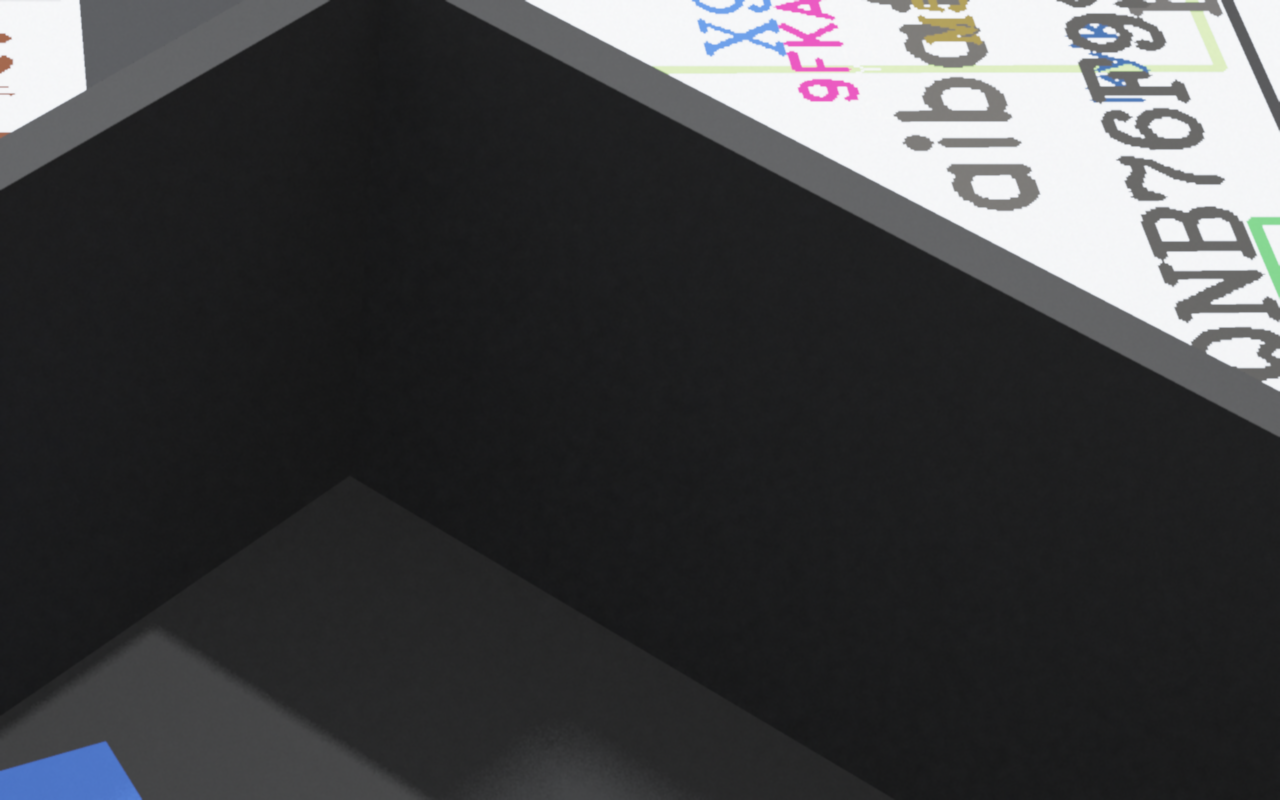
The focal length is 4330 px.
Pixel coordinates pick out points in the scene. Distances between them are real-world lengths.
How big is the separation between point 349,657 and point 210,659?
26 mm

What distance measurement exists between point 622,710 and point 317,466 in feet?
0.27

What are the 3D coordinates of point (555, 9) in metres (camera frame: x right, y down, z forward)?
(-0.019, -0.089, 0.984)

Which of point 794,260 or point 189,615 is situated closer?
point 794,260

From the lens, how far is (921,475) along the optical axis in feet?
2.44

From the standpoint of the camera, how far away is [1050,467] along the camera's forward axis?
2.369 feet

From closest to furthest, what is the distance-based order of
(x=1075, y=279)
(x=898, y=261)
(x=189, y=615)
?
(x=898, y=261) → (x=189, y=615) → (x=1075, y=279)

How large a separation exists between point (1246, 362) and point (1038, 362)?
0.20 m

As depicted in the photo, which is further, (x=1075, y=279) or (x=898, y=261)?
(x=1075, y=279)

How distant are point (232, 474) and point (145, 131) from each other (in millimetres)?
95

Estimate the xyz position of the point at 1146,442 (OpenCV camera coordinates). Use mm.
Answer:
(83, 7, 706)

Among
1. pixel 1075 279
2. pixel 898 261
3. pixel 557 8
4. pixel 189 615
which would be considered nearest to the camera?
pixel 898 261

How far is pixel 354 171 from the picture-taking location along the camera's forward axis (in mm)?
792

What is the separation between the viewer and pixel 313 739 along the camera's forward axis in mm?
782

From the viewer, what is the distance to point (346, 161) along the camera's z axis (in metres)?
0.79

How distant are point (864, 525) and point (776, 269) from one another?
0.05 meters

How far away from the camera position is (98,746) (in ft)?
2.39

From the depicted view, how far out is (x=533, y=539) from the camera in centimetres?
81.5

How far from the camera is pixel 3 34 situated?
955 mm

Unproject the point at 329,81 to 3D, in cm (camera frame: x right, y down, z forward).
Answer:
(-5.5, -5.7, 77.2)

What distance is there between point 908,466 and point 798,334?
0.097 ft

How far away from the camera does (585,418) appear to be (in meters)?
0.79

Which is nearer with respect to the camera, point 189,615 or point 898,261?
point 898,261
